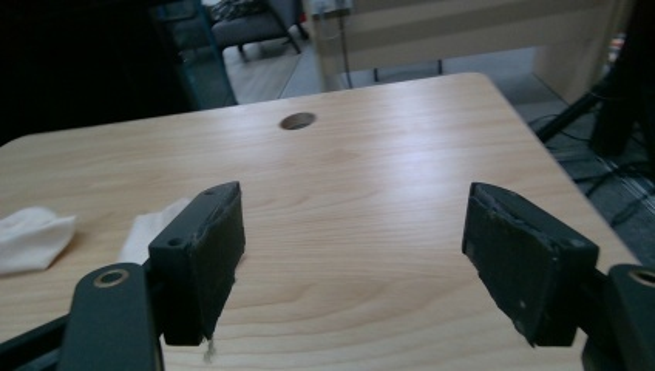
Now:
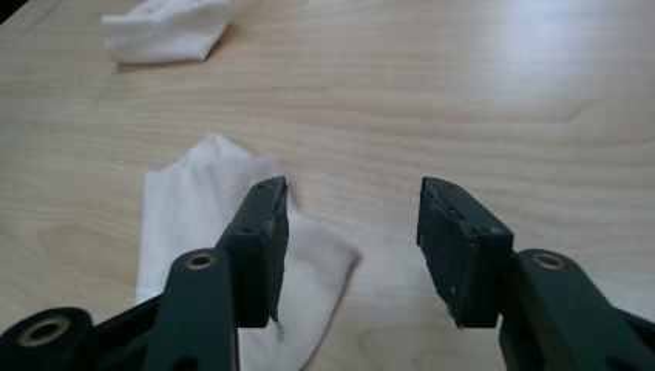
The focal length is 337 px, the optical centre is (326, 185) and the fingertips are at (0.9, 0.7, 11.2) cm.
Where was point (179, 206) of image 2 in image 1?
out of view
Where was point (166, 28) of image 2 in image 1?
[11, 246]
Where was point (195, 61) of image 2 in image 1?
[36, 270]
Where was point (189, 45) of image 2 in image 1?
[32, 258]
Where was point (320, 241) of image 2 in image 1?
out of view
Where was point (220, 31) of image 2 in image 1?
[65, 243]
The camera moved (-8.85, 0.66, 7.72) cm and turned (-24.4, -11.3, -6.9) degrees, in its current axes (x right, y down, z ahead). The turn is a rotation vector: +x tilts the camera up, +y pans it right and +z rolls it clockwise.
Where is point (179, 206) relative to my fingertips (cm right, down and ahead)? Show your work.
In image 1: out of view, so can't triangulate
Depth by eye ≈ 18.4 cm
Right of the camera = (x − centre x) × depth / focal length = (179 − 326) × 18.4 / 337 = -8.0 cm
Down from the camera = (y − centre y) × depth / focal length = (206 − 185) × 18.4 / 337 = 1.1 cm
From the fingertips = (right, down, depth) − fingertips = (-8.0, 1.1, 18.4) − (0.9, 0.7, 11.2) = (-8.9, 0.4, 7.2) cm
Between the fingers? no
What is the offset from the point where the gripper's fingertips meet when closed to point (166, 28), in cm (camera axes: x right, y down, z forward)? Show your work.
In image 1: (11, 246)
Lens distortion: small
Corrected for the turn = (11, 246) rotated by (24.4, 11.3, 6.9) degrees = (113, 71)
Shift in x = 113 − 166 = -53 px
Pixels from centre = 113 − 326 = -213 px
Depth = (focal length × move right − pixels from centre × move ahead) / shift = (337 × (-8.85) − (-213) × 7.72) / (-53) = (-2982.45 − (-1644.36)) / (-53) = -1338.09 / (-53) = 25.2 cm
Right of the camera ≈ -12.2 cm
Down from the camera ≈ -11.9 cm
From the fingertips = (right, down, depth) − fingertips = (-12.2, -11.9, 25.2) − (0.9, 0.7, 11.2) = (-13.1, -12.6, 14.0) cm
Between the fingers? no
